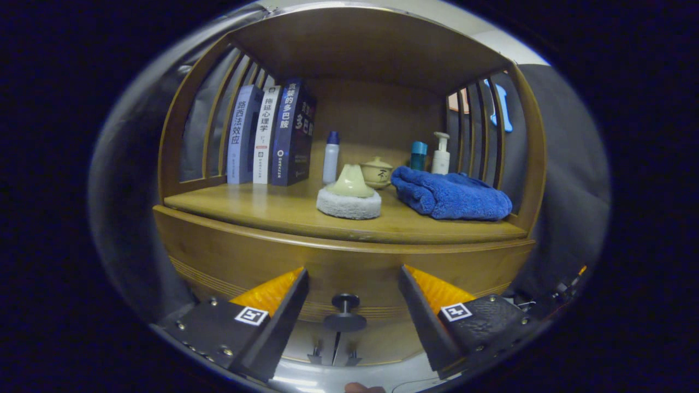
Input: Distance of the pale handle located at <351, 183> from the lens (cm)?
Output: 19.8
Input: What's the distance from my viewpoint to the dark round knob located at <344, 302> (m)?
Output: 0.135
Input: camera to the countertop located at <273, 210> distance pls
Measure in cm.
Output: 18.0
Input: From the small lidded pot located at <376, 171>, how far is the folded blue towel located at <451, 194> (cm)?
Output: 20.8
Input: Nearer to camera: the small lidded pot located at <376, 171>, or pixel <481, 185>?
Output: pixel <481, 185>
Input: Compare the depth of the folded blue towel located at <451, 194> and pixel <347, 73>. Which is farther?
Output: pixel <347, 73>
